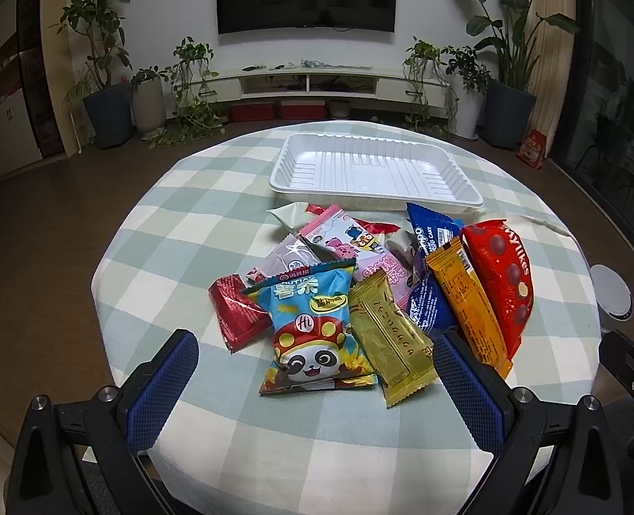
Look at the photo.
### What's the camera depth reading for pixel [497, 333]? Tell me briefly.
Maybe 0.19 metres.

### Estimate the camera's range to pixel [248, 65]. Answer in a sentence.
Its depth is about 1.81 metres.

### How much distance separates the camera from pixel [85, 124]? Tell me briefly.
Close to 1.84 metres.

